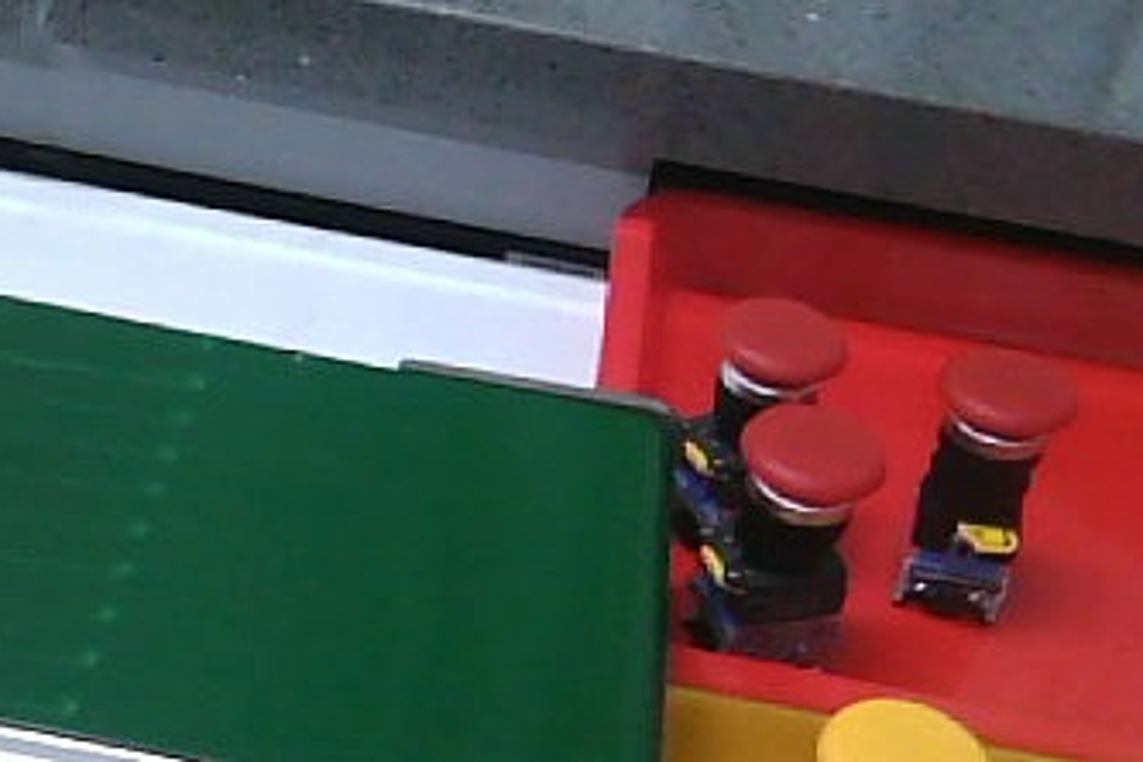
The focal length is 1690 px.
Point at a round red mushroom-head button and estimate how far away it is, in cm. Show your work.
Pixel: (811, 458)
Endpoints: (746, 458), (883, 458)
Size in the image = 883 - 746 = 137 px
Physical size ~ 3.5 cm
Depth = focal length * physical size / size in the image = 1690 * 3.5 / 137 = 43.2 cm
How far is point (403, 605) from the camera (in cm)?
39.1
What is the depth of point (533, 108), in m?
0.59
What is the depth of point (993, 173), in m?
0.57
